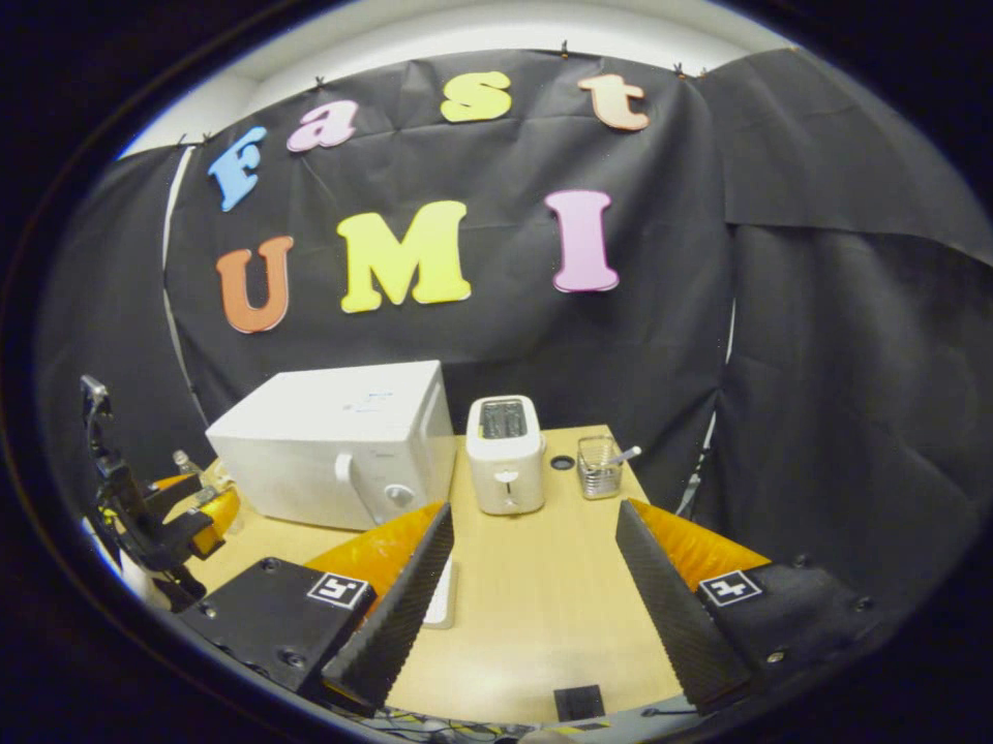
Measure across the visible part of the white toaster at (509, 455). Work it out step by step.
Real size ≈ 12.4 cm
Edges: (468, 455), (542, 455)
Size in the image = 542 - 468 = 74 px
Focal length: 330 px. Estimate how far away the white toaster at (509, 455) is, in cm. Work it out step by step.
Depth = focal length * real size / size in the image = 330 * 12.4 / 74 = 55.3 cm
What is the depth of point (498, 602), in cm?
38.7
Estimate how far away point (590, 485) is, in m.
0.59
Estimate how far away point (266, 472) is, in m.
0.43
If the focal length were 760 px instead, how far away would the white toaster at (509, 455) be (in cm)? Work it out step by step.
Depth = focal length * real size / size in the image = 760 * 12.4 / 74 = 127.4 cm
